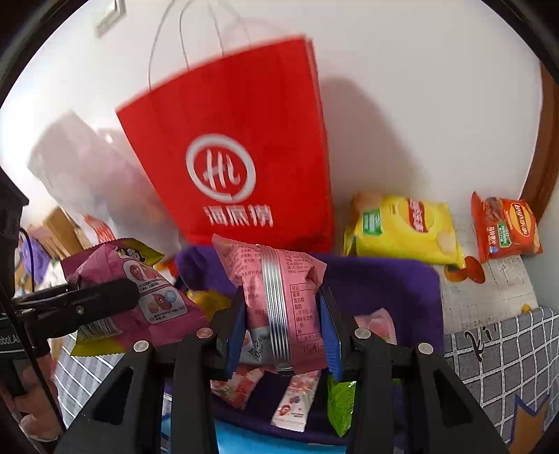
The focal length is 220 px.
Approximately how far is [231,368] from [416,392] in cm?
6.8

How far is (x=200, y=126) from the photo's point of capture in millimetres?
180

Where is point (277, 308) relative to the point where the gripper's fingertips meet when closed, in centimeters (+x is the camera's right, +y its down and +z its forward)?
(-0.4, -0.3, -2.9)

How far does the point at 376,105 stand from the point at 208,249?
12.77 inches

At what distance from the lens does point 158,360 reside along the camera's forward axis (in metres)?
0.063

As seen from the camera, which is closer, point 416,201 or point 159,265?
point 416,201

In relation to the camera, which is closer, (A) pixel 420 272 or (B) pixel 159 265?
(A) pixel 420 272

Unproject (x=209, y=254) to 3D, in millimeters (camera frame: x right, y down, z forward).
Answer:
(-113, 24, 311)

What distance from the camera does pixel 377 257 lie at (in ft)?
0.812

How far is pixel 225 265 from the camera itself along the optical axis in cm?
12.8

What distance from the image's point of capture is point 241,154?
199 millimetres

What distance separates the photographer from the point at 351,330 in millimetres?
81

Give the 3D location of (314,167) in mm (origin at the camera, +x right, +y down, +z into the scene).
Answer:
(29, -66, 192)

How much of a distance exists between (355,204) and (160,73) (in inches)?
15.13

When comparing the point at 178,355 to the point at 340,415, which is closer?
the point at 178,355

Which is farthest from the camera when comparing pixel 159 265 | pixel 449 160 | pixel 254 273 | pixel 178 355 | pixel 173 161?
pixel 159 265

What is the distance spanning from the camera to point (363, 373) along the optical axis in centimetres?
5.9

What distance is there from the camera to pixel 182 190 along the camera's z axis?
9.85 inches

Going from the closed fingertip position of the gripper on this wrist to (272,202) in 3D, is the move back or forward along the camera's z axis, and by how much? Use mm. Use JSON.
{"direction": "forward", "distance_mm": 107}

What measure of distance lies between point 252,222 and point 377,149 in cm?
21.5

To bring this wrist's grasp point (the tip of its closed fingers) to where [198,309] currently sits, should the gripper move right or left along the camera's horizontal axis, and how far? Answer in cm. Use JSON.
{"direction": "left", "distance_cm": 5.4}

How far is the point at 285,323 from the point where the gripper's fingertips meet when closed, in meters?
0.032

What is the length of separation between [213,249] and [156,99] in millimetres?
221

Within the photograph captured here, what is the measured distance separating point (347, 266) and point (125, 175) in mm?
351

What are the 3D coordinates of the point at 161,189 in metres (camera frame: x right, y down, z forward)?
(-0.167, -0.066, 0.254)

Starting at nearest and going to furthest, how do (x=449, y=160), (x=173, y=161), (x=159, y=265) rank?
(x=173, y=161), (x=449, y=160), (x=159, y=265)

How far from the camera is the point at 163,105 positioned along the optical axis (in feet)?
0.534
